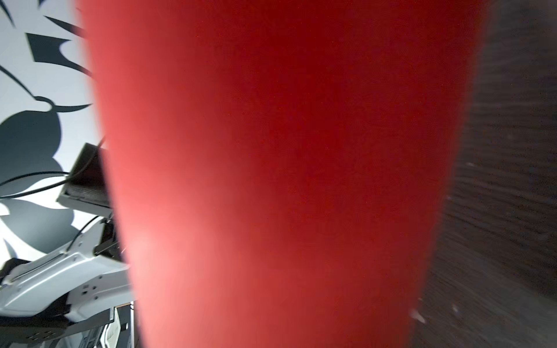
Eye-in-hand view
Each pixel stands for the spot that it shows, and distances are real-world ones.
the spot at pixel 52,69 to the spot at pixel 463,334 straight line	81.2 cm.
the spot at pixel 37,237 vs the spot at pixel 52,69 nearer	The spot at pixel 52,69.
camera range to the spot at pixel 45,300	30.1 cm.
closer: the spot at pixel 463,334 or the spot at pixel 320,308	The spot at pixel 320,308.
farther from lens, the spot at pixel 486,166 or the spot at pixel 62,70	The spot at pixel 62,70.
